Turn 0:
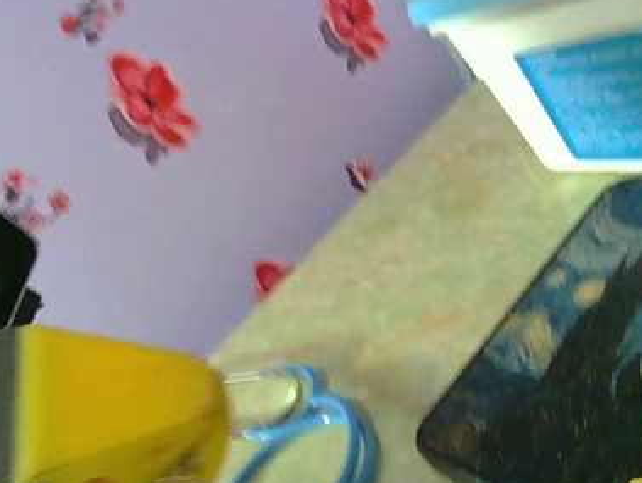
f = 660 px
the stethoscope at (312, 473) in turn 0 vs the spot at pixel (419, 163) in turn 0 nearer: The stethoscope at (312, 473) in turn 0.
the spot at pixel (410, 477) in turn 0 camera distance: 39 cm.
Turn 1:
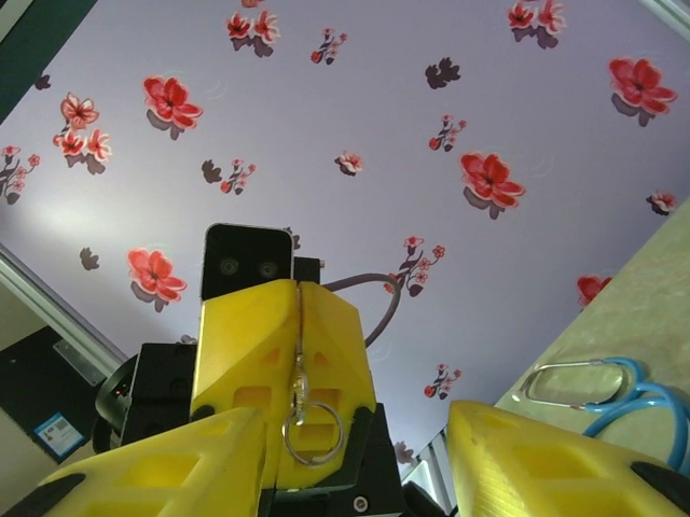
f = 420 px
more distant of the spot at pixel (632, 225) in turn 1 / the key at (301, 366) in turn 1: The spot at pixel (632, 225) in turn 1.
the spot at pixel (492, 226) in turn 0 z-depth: 54 cm.
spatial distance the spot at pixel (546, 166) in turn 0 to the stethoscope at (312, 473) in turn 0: 32 cm.
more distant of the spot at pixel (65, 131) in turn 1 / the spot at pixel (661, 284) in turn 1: The spot at pixel (65, 131) in turn 1.
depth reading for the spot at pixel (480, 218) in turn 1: 69 cm.
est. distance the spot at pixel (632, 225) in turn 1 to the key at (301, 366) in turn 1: 74 cm.
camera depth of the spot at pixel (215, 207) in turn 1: 72 cm.
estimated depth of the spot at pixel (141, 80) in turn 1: 73 cm.
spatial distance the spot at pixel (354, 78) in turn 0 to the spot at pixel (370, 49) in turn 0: 4 cm.
